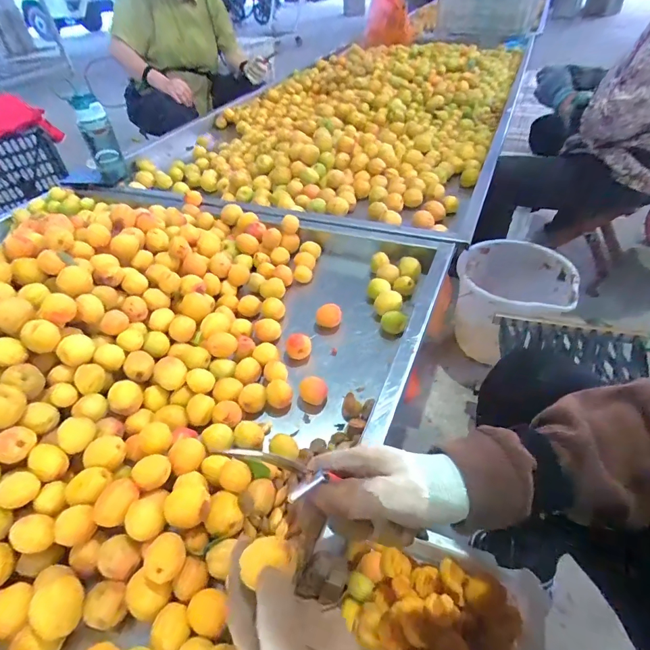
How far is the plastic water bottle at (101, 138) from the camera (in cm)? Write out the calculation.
Opposite edges: (80, 93), (119, 182)
Physical span ≈ 25.6 cm
Span in pixels = √((119 - 80)² + (182 - 93)²) = 97 px
Focal length ≈ 390 px
Depth = focal length × physical span / span in pixels = 390 × 25.6 / 97 = 102.9 cm
